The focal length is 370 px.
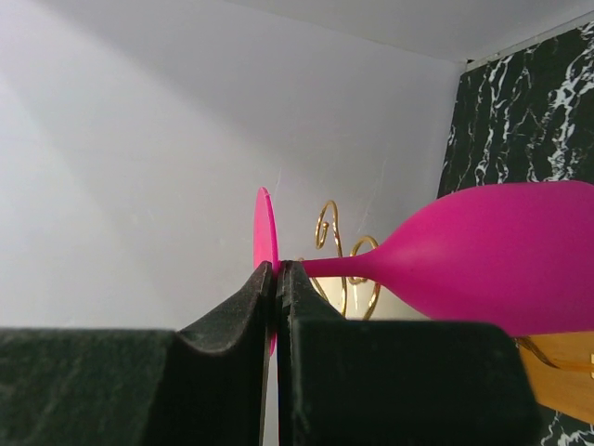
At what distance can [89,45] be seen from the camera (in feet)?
1.966

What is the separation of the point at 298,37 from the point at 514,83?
14.78 inches

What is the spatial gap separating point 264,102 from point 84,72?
0.303 m

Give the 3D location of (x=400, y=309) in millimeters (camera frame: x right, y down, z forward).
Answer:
(152, 123, 538)

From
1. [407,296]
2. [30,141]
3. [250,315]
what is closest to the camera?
[250,315]

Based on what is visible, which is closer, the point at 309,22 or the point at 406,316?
the point at 406,316

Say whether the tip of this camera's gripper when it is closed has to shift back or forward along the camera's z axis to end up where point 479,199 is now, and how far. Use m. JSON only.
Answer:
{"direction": "forward", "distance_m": 0.021}

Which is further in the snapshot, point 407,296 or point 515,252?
point 407,296

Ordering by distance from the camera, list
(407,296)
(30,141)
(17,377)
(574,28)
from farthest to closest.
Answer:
(30,141) > (574,28) > (407,296) > (17,377)

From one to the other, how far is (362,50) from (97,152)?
0.519 meters

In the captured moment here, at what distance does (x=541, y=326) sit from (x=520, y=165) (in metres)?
0.459

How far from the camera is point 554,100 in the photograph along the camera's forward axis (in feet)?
1.641

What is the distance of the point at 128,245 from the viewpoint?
66.4cm

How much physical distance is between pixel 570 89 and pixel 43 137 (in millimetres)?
802

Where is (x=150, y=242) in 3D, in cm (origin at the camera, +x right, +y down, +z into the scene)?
(-27.1, 2.9, 67.1)

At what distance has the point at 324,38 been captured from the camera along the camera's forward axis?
677 mm

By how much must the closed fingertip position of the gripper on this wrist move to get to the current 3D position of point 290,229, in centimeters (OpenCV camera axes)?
(-0.7, -1.0, 57.3)

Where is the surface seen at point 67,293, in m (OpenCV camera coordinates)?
(-0.417, 0.120, 0.655)

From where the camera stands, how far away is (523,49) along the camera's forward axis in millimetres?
566

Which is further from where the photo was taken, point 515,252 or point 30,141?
point 30,141

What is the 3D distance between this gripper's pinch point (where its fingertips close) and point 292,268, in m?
0.022

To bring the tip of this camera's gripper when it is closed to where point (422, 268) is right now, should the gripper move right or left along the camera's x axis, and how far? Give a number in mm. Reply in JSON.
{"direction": "right", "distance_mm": 65}

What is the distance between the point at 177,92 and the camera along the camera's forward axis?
63.9 cm

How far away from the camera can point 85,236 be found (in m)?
0.646

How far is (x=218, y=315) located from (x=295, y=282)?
32 millimetres

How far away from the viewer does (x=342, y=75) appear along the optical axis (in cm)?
69.5

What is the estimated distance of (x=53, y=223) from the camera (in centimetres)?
63.2
